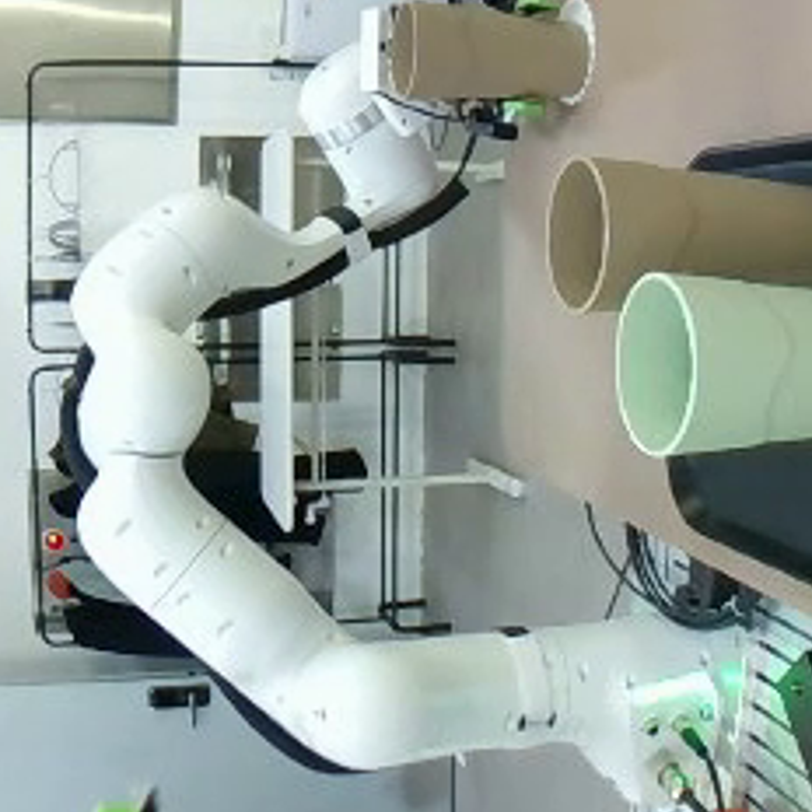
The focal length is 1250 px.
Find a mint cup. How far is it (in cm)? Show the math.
Position in the image: (726, 362)
Endpoints: (785, 288), (785, 439)
Size in the image = 439 − 288 = 151 px
Actual size ≈ 7.2 cm
Distance = focal length × actual size ÷ size in the image = 1250 × 7.2 ÷ 151 = 59.6 cm
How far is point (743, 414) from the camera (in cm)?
56.3
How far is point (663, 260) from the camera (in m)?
0.650
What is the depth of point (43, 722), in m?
4.088
